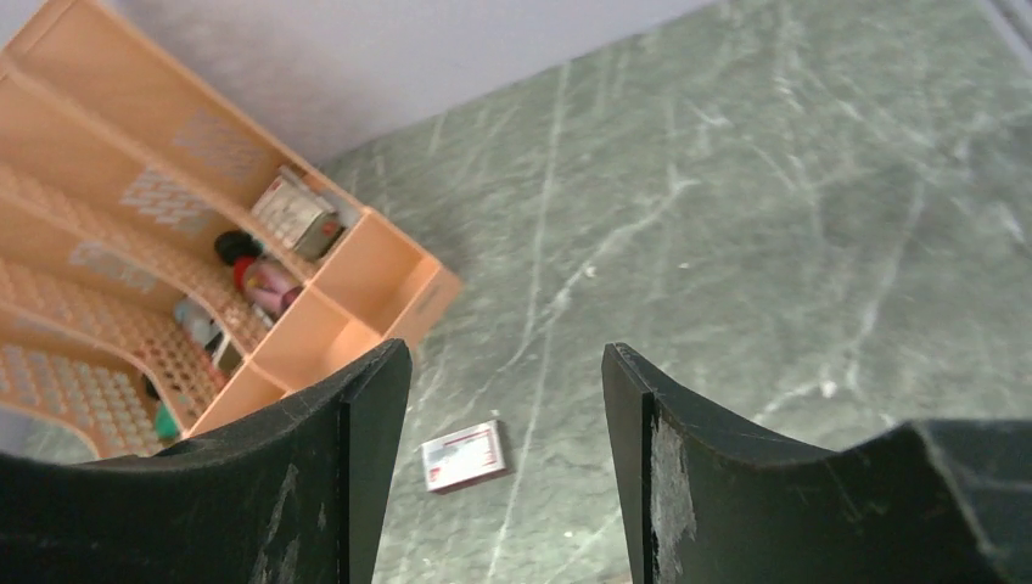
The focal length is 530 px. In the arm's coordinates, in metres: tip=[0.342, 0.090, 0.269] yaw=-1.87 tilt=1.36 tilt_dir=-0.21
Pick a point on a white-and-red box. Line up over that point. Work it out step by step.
White-and-red box: at (464, 456)
Where the gripper would land: (663, 475)
Offset right in the image ~ -0.150 m
Offset up in the image ~ 0.020 m
Image right, in the arm's axes = (cos(yaw), sin(yaw)) = (cos(-1.87), sin(-1.87)) = (-0.295, -0.956)
Image up, in the arm's axes = (-sin(yaw), cos(yaw)) = (0.956, -0.295)
Move = offset right * image right + offset up * image up = -0.150 * (-0.295, -0.956) + 0.020 * (0.956, -0.295) = (0.063, 0.138) m
Goal = tip + move = (0.342, 0.090) + (0.063, 0.138) = (0.405, 0.228) m
Length of the move = sqrt(0.063**2 + 0.138**2) = 0.152 m
Lined up before moving (within 0.02 m)? 0.152 >= 0.02, so no
